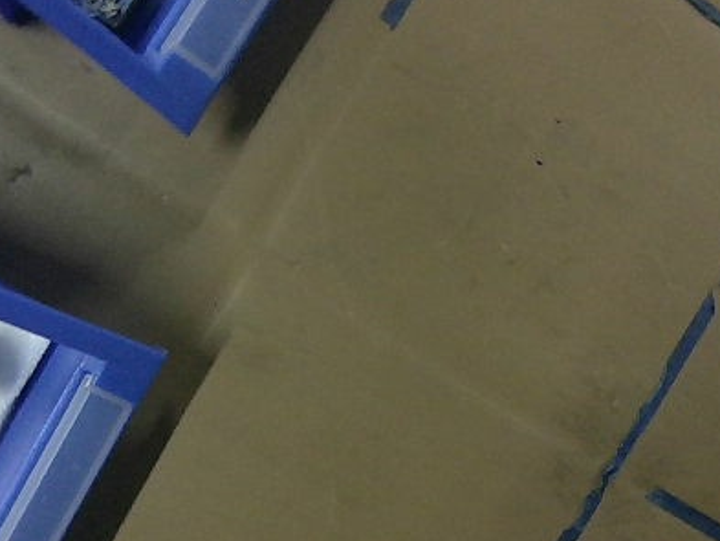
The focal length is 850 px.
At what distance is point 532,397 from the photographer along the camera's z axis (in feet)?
1.52

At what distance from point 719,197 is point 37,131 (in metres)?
0.36

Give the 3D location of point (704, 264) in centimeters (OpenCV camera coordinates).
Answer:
(18.9, -0.3, 47.8)

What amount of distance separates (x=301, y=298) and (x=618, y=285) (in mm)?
174

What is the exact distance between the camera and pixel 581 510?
0.47m

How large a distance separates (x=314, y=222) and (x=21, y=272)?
5.93 inches

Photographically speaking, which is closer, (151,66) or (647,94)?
(151,66)

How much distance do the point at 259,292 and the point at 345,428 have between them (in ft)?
0.28

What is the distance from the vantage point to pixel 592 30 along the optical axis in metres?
0.46

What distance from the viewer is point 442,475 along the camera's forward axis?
458 mm

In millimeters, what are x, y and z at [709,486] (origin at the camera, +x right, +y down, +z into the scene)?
(198, 123, 484)

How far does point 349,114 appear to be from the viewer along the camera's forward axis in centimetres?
44.4

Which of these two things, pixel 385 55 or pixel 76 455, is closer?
pixel 76 455

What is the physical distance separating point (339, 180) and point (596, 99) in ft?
0.47

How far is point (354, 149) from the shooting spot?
1.459 ft

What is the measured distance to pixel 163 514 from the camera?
17.10 inches

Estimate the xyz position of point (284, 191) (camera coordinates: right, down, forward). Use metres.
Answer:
(-0.039, -0.041, 0.439)

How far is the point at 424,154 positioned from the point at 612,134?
0.10 meters

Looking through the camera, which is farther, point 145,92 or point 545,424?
point 545,424

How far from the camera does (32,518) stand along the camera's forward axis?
1.189 ft

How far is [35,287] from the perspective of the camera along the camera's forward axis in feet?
1.38
